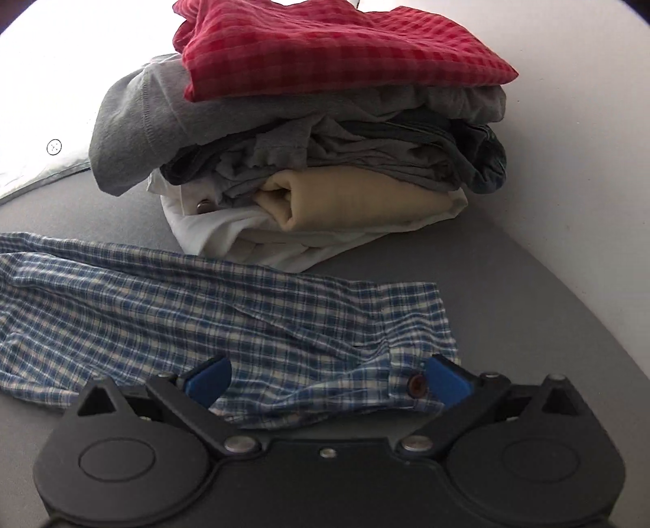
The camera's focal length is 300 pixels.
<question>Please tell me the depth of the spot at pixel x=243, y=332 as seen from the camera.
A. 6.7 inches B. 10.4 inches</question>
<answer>A</answer>
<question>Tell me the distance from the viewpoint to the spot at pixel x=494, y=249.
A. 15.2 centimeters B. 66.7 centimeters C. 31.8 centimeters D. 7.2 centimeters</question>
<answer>C</answer>
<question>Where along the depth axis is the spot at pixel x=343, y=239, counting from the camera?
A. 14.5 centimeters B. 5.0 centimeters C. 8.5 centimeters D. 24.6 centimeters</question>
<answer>D</answer>
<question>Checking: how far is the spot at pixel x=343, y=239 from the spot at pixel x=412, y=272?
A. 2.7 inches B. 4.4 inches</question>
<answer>A</answer>
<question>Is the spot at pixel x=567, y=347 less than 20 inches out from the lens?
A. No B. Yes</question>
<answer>B</answer>
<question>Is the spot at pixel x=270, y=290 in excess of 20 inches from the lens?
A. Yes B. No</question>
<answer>B</answer>
